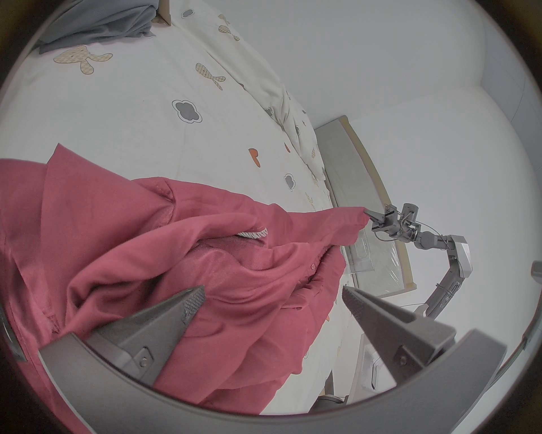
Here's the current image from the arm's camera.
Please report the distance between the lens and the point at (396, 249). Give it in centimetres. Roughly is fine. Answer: Roughly 77 centimetres.
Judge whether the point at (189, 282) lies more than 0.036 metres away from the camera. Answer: Yes.
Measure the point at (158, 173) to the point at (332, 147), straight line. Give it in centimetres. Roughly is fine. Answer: Roughly 134 centimetres.
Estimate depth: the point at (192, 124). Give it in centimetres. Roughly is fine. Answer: Roughly 16 centimetres.
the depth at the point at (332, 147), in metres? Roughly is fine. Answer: Roughly 1.15 metres.
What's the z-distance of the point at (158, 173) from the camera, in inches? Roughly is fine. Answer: Roughly 4 inches.
